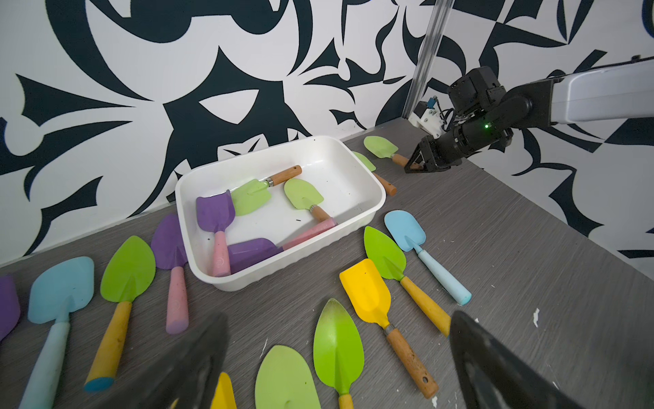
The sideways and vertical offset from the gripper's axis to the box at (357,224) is 4.6 centimeters to the right and 15.0 centimeters down.
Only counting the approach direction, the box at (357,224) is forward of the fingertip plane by 30.0 centimeters.
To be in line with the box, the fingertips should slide 4.6 centimeters to the right.
